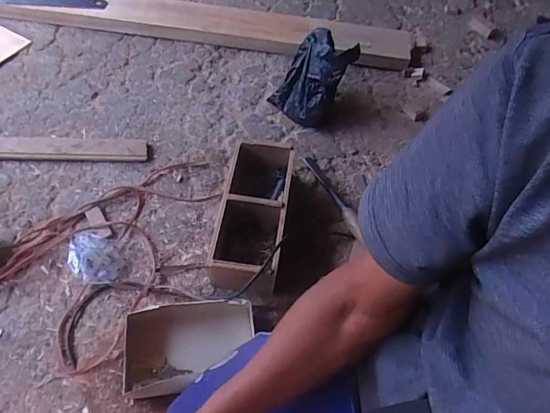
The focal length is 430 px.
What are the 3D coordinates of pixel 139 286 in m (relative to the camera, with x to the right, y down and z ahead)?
(-0.263, 0.155, 0.827)

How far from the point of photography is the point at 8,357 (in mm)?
747

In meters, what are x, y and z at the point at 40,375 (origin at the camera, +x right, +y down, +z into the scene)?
(-0.404, 0.291, 0.737)

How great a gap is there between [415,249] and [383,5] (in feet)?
4.295

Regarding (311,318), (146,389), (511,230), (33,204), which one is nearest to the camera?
(511,230)

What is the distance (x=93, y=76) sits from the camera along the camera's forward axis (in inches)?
43.29

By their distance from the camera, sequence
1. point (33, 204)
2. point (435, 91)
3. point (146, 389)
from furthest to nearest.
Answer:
point (435, 91)
point (33, 204)
point (146, 389)

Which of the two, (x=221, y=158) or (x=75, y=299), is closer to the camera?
(x=75, y=299)

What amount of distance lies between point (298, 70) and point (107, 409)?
81.1 cm

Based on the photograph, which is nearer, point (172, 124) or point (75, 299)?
point (75, 299)

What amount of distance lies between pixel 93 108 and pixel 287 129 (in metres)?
0.479

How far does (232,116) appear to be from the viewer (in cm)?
107.7

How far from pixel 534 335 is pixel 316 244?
25.78 inches

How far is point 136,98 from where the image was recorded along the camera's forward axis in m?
1.077

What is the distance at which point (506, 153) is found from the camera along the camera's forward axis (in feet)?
0.770

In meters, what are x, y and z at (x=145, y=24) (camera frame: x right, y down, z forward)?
(-0.356, -0.500, 1.175)

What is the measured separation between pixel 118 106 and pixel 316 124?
1.620 ft

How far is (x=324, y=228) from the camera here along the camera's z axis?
3.018ft

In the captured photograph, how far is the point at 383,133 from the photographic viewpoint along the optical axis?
3.572ft

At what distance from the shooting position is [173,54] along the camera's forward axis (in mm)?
1180

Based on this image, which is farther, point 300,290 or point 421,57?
point 421,57

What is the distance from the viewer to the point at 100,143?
968mm

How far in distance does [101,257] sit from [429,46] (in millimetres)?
1080
